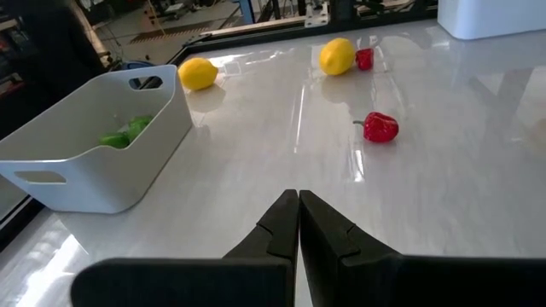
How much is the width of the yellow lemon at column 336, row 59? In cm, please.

5.1cm.

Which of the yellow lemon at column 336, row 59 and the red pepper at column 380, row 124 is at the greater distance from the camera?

The yellow lemon.

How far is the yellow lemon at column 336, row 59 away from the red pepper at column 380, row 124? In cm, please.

16.2cm.

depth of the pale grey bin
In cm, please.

24.4cm.

